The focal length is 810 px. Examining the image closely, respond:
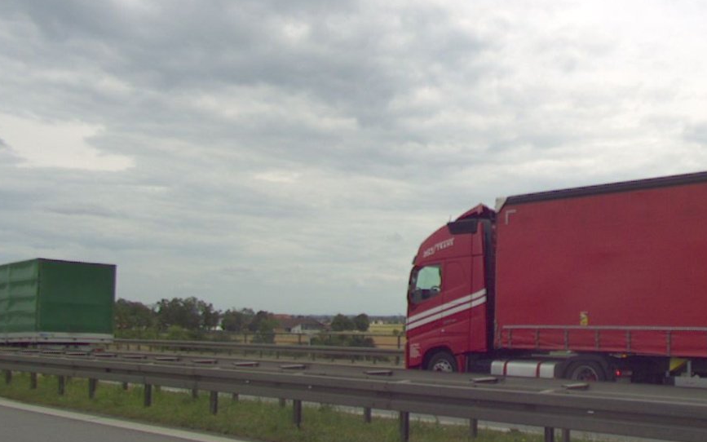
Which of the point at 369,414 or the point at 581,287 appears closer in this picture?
the point at 369,414

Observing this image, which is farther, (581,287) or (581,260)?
(581,287)

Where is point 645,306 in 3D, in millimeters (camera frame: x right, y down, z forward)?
(5072, 1401, 13507)

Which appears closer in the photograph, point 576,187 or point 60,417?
point 60,417

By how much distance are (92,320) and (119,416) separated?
12.2 meters

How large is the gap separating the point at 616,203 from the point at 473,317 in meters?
4.04

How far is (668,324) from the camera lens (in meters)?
13.1

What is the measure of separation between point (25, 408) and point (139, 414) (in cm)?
269

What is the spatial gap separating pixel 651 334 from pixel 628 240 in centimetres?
169

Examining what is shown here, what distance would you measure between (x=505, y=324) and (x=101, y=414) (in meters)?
7.65

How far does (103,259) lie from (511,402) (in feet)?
61.7

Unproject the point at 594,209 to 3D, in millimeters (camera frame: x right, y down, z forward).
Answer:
(4432, -241, 14564)

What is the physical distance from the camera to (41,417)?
12.1 meters

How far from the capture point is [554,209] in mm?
15439

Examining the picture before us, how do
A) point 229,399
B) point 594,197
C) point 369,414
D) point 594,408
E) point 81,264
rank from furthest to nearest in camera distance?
1. point 81,264
2. point 594,197
3. point 229,399
4. point 369,414
5. point 594,408

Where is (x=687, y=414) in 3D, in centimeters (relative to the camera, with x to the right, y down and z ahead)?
(260, 145, 594)

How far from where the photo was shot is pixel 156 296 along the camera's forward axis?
81.9 ft

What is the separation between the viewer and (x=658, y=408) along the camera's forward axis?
611 cm

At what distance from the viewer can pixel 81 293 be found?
23.6 metres

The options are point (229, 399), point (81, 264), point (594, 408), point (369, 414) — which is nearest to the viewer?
point (594, 408)

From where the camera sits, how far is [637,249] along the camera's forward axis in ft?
45.1

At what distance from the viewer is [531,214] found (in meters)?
15.9

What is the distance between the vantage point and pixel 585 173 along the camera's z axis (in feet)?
48.2
